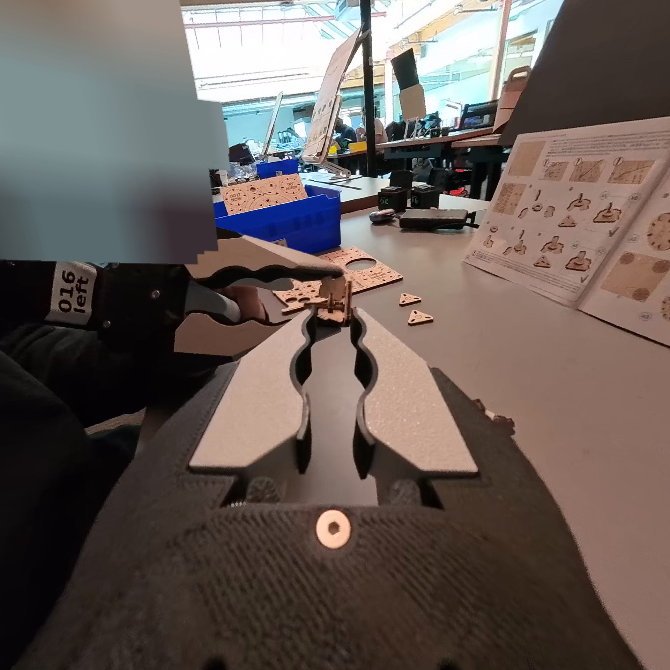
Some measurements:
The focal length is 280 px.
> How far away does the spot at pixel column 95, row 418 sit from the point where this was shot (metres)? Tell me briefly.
It's roughly 0.29m from the lens.
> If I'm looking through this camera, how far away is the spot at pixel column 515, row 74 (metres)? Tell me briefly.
Estimated at 1.72m.
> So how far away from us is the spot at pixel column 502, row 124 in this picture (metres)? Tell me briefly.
1.85m, roughly.
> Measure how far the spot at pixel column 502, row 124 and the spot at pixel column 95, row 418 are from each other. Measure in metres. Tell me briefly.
About 2.54m apart.
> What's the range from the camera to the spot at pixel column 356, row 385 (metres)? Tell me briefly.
About 0.25m.
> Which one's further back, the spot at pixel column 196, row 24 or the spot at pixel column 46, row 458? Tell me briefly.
It would be the spot at pixel column 196, row 24.
